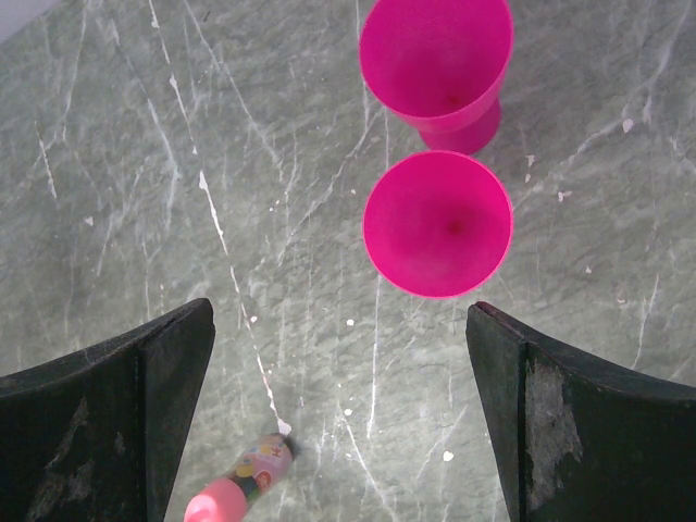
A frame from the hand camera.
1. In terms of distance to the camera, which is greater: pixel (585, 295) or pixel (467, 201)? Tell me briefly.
The farther one is pixel (585, 295).
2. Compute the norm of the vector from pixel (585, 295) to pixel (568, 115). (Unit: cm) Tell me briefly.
Around 15.4 centimetres.
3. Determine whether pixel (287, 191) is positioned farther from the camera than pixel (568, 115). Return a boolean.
true
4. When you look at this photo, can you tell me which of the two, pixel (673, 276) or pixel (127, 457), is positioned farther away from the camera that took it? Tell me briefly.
Pixel (673, 276) lies farther out.
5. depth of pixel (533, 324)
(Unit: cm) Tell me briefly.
The camera is 38.0 centimetres from pixel (533, 324).
